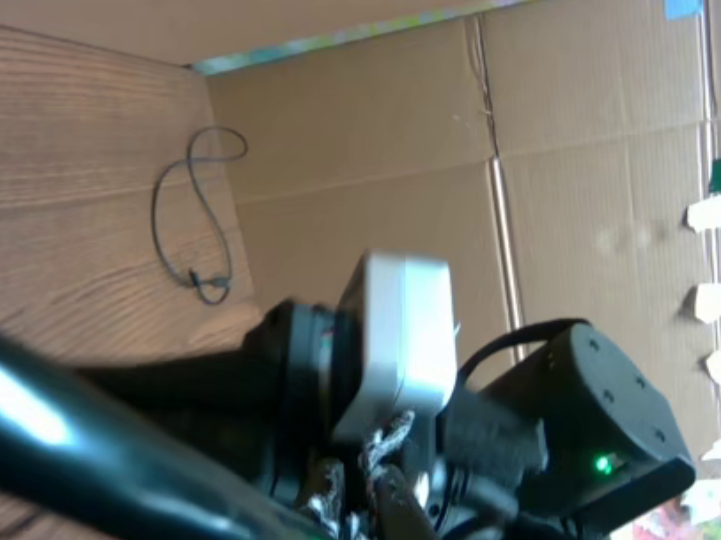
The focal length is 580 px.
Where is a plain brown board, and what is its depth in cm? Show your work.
Position in the image: (360, 112)
Edges: (240, 129), (482, 89)
Apparent size = sqrt((482 - 240)^2 + (129 - 89)^2) = 245 px
Physical size: about 39.3 cm
Depth = focal length * physical size / apparent size = 580 * 39.3 / 245 = 93.0 cm
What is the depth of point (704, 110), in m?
0.813
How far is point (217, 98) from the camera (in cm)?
95.0
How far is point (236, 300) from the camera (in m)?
0.941
